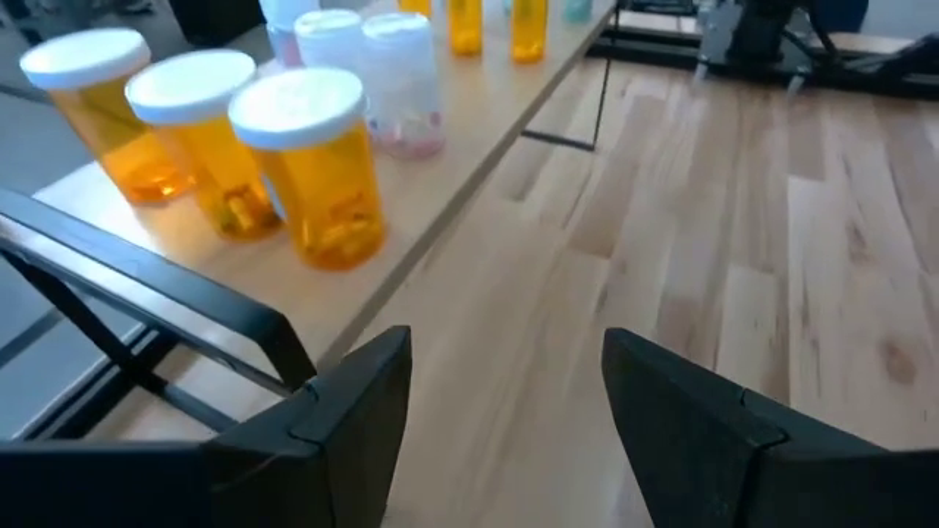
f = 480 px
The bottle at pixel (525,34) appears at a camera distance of 12.2 inches.
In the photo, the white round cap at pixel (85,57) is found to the left of the gripper.
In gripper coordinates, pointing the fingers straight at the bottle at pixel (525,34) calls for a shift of 0.9 inches to the right and 3.7 inches up.
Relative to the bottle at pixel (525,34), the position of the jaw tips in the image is lower.
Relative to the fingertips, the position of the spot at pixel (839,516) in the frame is lower.
